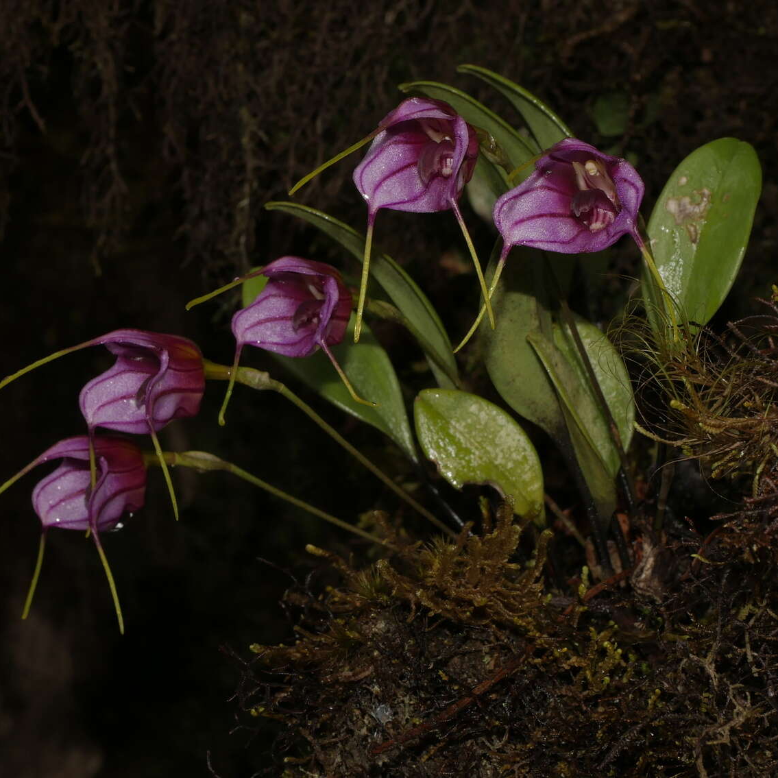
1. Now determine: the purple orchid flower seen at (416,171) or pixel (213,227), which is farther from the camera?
Pixel (213,227)
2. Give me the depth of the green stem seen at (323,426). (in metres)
About 0.209m
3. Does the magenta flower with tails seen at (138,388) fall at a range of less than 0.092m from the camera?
No
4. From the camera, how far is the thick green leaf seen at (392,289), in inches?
About 8.5in
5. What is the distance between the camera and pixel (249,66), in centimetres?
About 29.4cm
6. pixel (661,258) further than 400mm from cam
No
